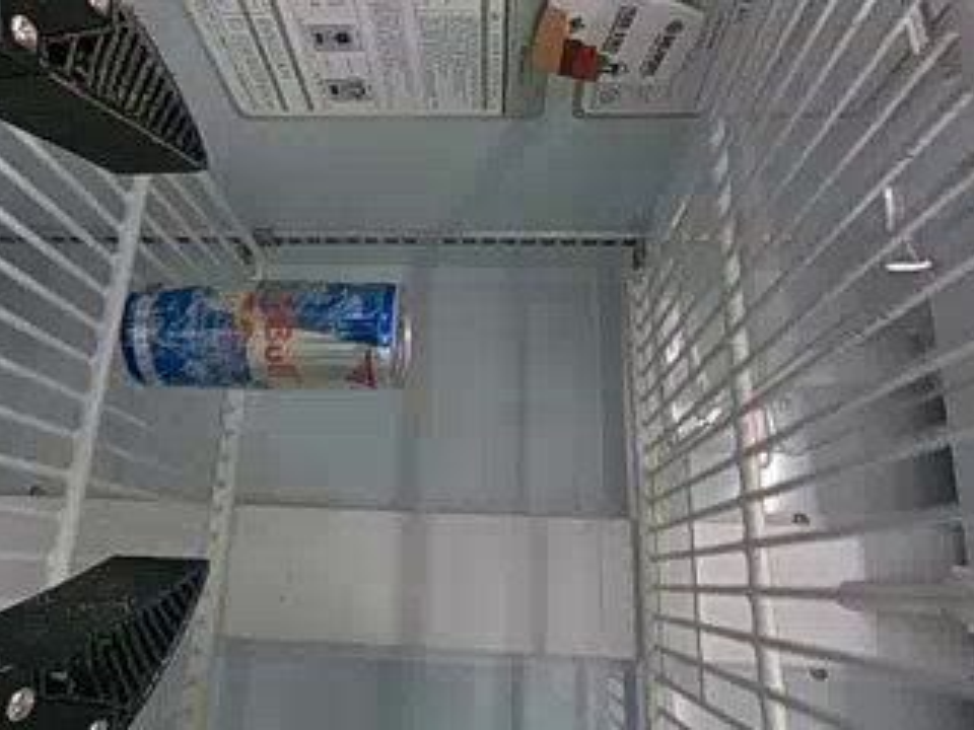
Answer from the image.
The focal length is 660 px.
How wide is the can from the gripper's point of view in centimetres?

4.9 centimetres

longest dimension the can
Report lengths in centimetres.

13.4 centimetres

